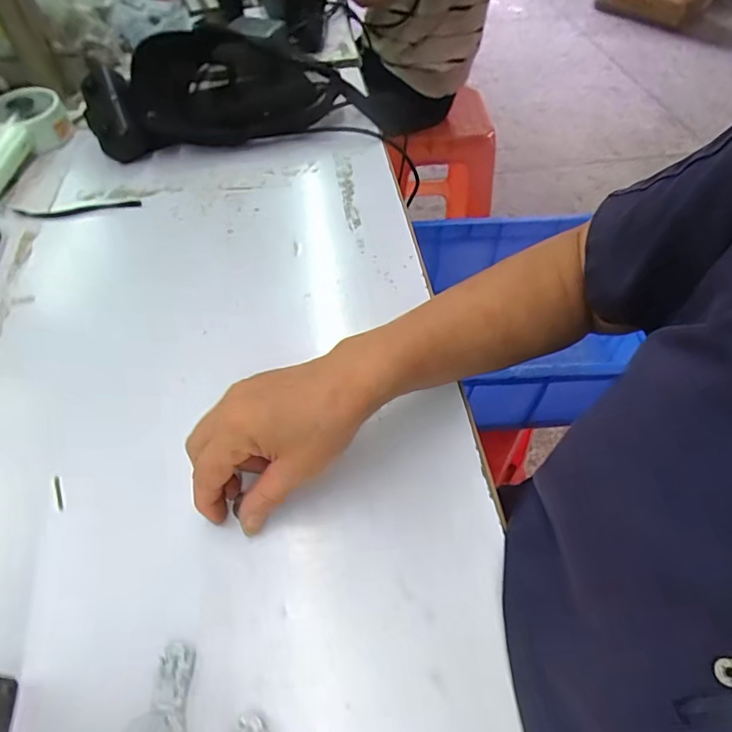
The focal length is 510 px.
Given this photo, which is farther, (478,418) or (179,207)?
(478,418)

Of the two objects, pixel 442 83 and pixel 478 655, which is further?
pixel 442 83

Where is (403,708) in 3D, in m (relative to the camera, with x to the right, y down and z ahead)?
(0.020, 0.179, 0.265)

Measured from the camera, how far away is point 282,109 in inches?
24.02

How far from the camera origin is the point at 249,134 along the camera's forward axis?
0.599 metres

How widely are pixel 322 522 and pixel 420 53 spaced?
3.503 ft

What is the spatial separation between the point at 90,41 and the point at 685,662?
2.935 ft

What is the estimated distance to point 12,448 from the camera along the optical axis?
37.9cm

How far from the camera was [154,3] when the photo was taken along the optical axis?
708 millimetres

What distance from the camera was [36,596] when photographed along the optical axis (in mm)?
300

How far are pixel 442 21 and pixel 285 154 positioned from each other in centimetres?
70.9

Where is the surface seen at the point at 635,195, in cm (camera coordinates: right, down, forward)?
(16.1, -10.2, 30.2)

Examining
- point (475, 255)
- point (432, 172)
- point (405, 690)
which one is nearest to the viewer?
point (405, 690)

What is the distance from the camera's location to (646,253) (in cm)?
27.7

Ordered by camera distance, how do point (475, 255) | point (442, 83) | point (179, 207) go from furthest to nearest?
point (442, 83) > point (475, 255) > point (179, 207)

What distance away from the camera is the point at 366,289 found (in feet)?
1.485

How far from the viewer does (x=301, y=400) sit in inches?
11.47

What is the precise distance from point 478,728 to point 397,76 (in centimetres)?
109.0

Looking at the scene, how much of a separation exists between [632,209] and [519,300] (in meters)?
0.085

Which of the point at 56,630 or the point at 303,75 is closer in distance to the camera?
the point at 56,630

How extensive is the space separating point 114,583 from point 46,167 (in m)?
0.500

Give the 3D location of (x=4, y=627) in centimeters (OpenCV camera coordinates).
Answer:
(-20.9, 15.1, 29.2)

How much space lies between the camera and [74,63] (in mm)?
647
